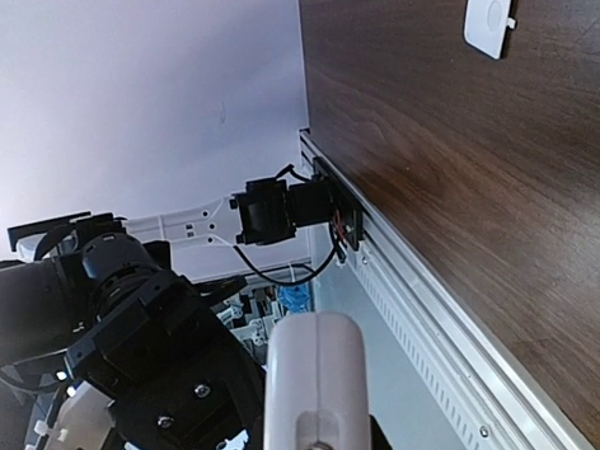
* **depth to the surface at (529, 248):** 23.0 centimetres.
* **depth to the surface at (148, 441):** 15.6 centimetres.
* **depth to the surface at (409, 174):** 37.7 centimetres.
* **depth to the surface at (71, 296):** 21.5 centimetres.
* **depth to the surface at (423, 293):** 39.3 centimetres.
* **depth to the surface at (168, 439):** 15.9 centimetres.
